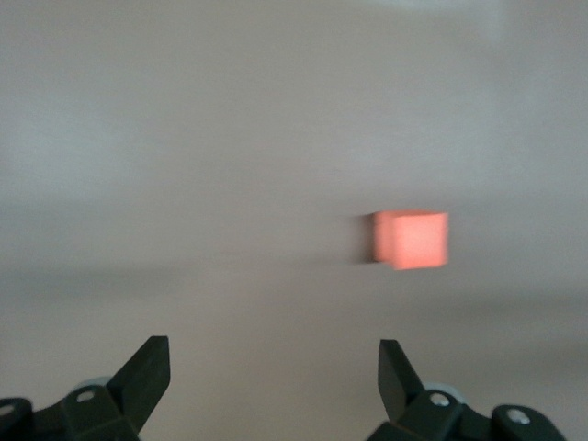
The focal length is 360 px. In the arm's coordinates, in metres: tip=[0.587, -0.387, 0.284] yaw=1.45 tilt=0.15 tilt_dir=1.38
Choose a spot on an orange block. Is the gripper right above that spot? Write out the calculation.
Orange block: pixel (409, 236)
Where the gripper would land: (254, 252)
Error right in the picture ≈ 0.176 m
Error up in the picture ≈ 0.020 m
Picture right, in the arm's axes = (cos(yaw), sin(yaw)) = (cos(1.45), sin(1.45)) = (0.121, 0.993)
Picture up, in the arm's axes = (-sin(yaw), cos(yaw)) = (-0.993, 0.121)
Move = error right × picture right + error up × picture up = 0.176 × (0.121, 0.993) + 0.020 × (-0.993, 0.121) = (0.001, 0.177) m
Target = tip + move = (0.587, -0.387) + (0.001, 0.177) = (0.588, -0.210) m
Length of the move = √(0.001² + 0.177²) = 0.177 m
Lined up (within 0.02 m)? 0.177 ≥ 0.02, so no
